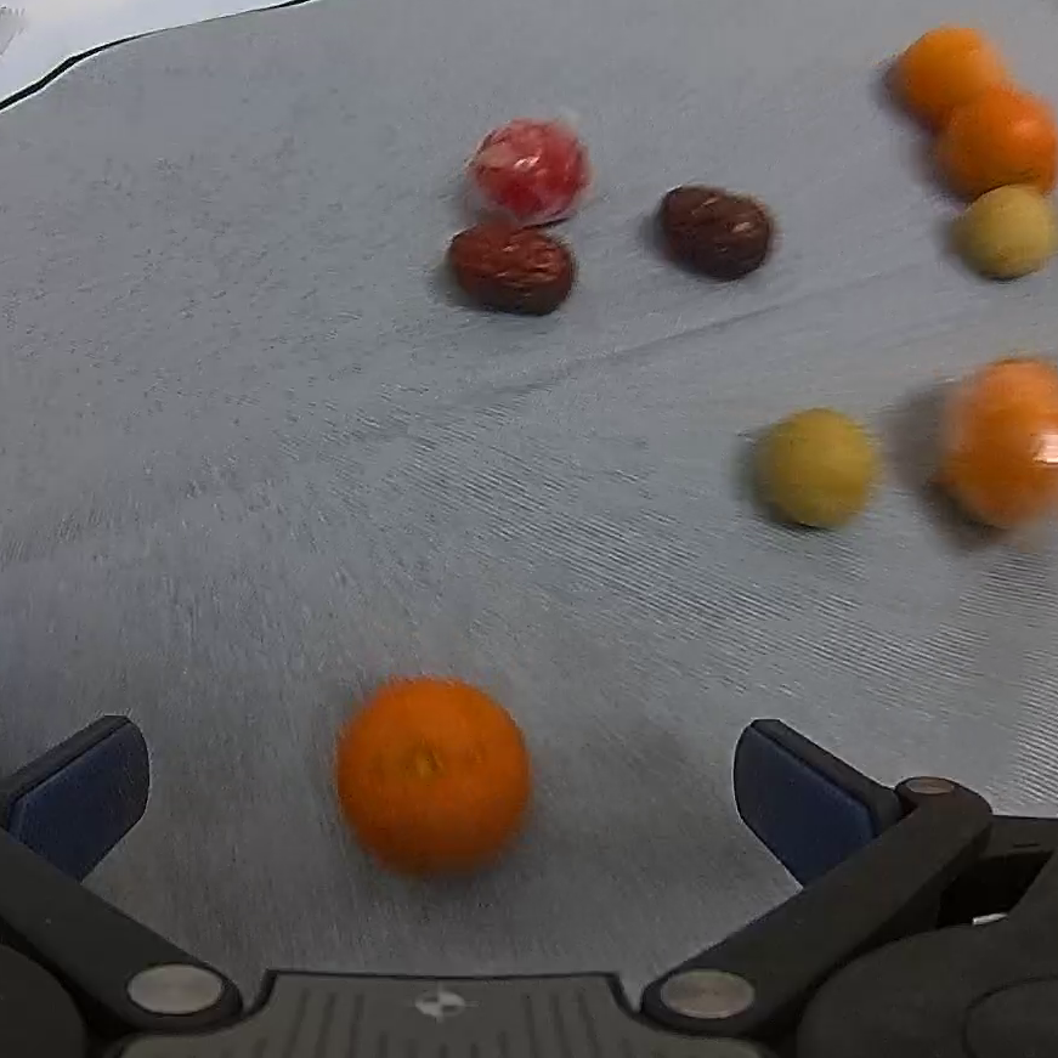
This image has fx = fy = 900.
[request] Could you estimate how far the pale yellow fruit located at 1006,232 is from the camera (mm)? Leave out the unit.
[reply] 205
[request] Could you estimate how far the wrapped red fruit located at 530,173 is from the camera (mm)? Leave out the unit.
[reply] 223
[request] Could you estimate how far the grey cloth is from the camera (mm)? Leave out the unit.
[reply] 224
[request] Could you estimate how far the wrapped orange located at 1016,442 is from the camera (mm)? Leave out the unit.
[reply] 165
[request] Could you estimate how far the small orange located at 434,774 is from the camera (mm)? Leave out the unit.
[reply] 156
[request] Do you know how wide the small orange located at 434,774 is (mm)? Leave out the unit.
[reply] 36
